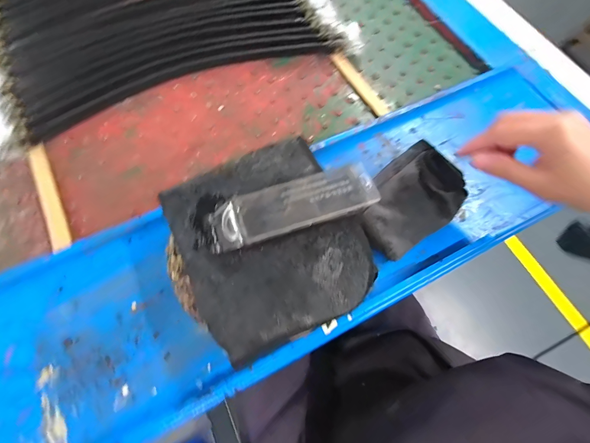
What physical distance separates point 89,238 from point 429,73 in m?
0.526

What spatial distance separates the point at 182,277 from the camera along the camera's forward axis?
0.266 metres

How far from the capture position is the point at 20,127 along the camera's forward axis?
0.387m

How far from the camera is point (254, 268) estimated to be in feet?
0.828

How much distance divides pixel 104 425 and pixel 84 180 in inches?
10.76

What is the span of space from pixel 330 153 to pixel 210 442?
1.937 feet

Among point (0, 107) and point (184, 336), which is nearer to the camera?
point (184, 336)

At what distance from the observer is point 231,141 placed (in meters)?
0.401

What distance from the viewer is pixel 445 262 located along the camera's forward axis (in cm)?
31.6

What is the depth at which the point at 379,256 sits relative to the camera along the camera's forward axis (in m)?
0.326

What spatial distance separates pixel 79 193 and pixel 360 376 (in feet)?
1.513

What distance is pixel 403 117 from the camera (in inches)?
15.71

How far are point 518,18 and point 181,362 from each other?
71.8 centimetres

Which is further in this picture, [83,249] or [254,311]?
[83,249]

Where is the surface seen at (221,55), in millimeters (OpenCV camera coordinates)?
(-118, -265, 477)

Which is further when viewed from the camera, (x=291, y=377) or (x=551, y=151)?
(x=291, y=377)

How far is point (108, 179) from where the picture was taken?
1.227ft

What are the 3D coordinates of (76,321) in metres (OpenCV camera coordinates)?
(-0.216, 0.099, 0.295)

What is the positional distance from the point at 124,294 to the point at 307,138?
292mm

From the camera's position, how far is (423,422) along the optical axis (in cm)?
24.4

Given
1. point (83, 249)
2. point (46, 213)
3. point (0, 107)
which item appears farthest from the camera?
point (0, 107)

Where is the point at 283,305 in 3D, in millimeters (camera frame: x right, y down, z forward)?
(-9, 66, 235)

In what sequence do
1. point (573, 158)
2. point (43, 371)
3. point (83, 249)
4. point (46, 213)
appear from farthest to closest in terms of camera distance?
point (46, 213) → point (83, 249) → point (43, 371) → point (573, 158)
